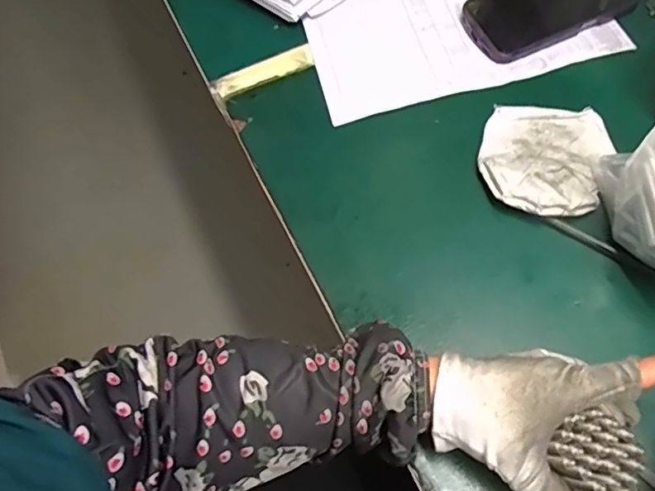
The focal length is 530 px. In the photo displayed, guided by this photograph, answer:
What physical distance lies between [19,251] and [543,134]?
1.570m

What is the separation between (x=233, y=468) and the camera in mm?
317

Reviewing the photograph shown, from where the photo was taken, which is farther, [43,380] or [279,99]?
[279,99]

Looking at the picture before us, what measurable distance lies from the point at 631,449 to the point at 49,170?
1.649 meters

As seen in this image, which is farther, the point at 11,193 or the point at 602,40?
the point at 11,193

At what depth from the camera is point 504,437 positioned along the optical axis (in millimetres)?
275

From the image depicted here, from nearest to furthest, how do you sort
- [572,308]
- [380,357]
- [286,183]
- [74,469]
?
[74,469], [380,357], [572,308], [286,183]

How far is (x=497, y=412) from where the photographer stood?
27.8 centimetres

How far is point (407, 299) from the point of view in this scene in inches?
15.15

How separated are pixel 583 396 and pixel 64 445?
25.4 cm

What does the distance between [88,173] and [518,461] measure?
1575 mm

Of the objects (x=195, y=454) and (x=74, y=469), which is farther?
(x=195, y=454)

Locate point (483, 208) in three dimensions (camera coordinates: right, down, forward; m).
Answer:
(0.125, -0.029, 0.412)

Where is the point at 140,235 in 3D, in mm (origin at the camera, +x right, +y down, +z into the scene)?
(-581, -27, 1763)

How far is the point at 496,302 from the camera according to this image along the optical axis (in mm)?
371

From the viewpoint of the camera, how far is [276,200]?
0.447 meters

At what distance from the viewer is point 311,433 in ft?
1.003

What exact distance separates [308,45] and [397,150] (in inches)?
6.87

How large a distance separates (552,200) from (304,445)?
0.246 m

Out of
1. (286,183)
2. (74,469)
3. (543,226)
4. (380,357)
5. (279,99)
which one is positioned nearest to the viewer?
(74,469)

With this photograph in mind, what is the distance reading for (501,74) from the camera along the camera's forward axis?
0.495 meters

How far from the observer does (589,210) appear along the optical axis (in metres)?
0.383

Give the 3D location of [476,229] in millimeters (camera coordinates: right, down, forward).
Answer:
(117, -12, 404)
